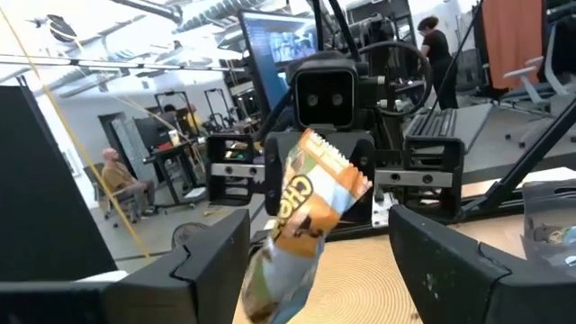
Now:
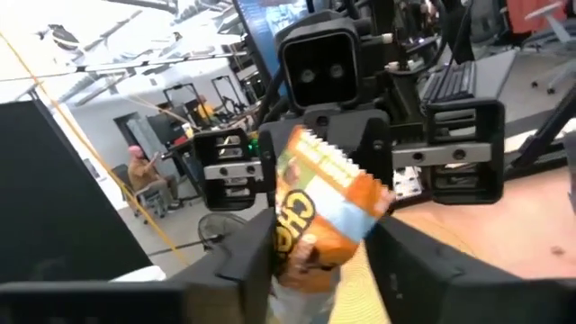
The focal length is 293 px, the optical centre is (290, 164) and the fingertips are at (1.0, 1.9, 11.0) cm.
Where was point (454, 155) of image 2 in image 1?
[423, 179]
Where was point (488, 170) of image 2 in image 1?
[448, 195]
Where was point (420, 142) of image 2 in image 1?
[398, 167]
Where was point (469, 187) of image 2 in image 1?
[433, 208]
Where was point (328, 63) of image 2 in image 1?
[330, 92]
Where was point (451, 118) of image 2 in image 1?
[425, 154]
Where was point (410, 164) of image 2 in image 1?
[388, 185]
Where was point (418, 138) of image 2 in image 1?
[396, 163]
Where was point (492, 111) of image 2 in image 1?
[456, 148]
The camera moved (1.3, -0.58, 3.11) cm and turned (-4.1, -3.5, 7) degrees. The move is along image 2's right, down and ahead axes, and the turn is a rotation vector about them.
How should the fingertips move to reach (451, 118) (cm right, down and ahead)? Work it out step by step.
Match in image 1: (425, 154)
Lens distortion: small
Corrected for the turn = (425, 154) rotated by (4.1, 3.5, -7) degrees = (445, 114)
Shift in x = 445 - 451 = -6 px, too small to triangulate
Depth ≈ 15.9 cm
Right of the camera = (x - centre x) * depth / focal length = (451 - 290) * 15.9 / 293 = 8.7 cm
Down from the camera = (y - centre y) * depth / focal length = (118 - 164) * 15.9 / 293 = -2.5 cm
Offset = (right, down, depth) - fingertips = (8.7, -2.5, 15.9) - (1.0, 1.9, 11.0) = (7.7, -4.4, 4.9) cm
Would closing now pinch that exact spot? no
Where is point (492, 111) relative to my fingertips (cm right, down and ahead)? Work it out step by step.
Match in image 1: (456, 148)
Lens distortion: small
Corrected for the turn = (456, 148) rotated by (4.1, 3.5, -7) degrees = (477, 104)
Shift in x = 477 - 492 = -15 px
Pixels from centre = 477 - 290 = 187 px
Depth = (focal length * move right - pixels from centre * move ahead) / shift = (293 * 1.3 - 187 * 3.11) / (-15) = (380.9 - 581.57) / (-15) = -200.67 / (-15) = 13.4 cm
Right of the camera ≈ 9.4 cm
Down from the camera ≈ -2.5 cm
Offset = (right, down, depth) - fingertips = (9.4, -2.5, 13.4) - (1.0, 1.9, 11.0) = (8.4, -4.4, 2.4) cm
Would closing now pinch that exact spot? no
